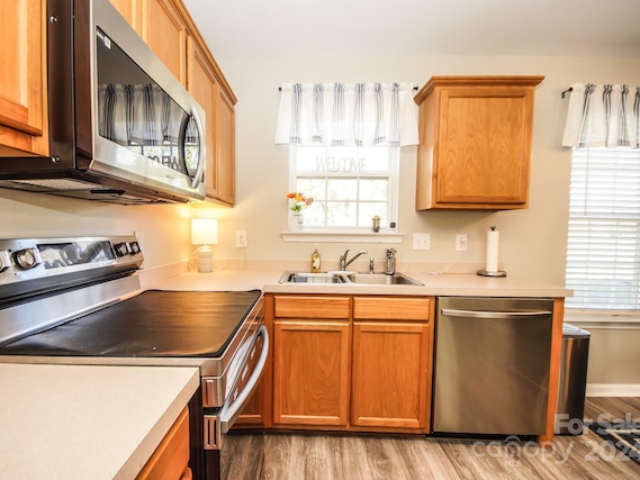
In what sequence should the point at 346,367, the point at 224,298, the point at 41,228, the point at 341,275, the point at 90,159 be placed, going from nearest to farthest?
the point at 90,159, the point at 41,228, the point at 224,298, the point at 346,367, the point at 341,275

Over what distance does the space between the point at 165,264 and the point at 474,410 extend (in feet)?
6.40

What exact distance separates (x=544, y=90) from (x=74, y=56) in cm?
279

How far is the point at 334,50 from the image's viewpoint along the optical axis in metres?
2.15

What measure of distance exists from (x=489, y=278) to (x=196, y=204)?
6.63 feet

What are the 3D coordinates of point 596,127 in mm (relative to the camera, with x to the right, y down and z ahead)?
(1938, -790, 2193)

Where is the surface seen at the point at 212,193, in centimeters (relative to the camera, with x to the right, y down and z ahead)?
(-61, -26, 169)

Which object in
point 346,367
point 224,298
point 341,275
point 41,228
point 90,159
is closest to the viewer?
point 90,159

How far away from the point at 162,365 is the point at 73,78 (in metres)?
0.69

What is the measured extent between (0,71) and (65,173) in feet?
0.70

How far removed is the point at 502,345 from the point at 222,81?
2.21 m

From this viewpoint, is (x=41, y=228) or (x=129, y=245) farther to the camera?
(x=129, y=245)

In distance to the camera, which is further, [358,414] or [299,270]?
[299,270]

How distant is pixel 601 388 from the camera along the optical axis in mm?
2319

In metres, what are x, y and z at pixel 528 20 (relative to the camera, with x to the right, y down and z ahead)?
(1.27, -1.34, 1.89)

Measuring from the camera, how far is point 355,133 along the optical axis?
2.19 m

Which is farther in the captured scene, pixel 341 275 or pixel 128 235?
pixel 341 275

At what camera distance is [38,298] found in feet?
2.85

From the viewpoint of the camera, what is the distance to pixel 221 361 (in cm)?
75

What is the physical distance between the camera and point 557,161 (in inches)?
89.7

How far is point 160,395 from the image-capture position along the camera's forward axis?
58 cm

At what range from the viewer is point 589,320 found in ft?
7.60

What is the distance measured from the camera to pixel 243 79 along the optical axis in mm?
2218
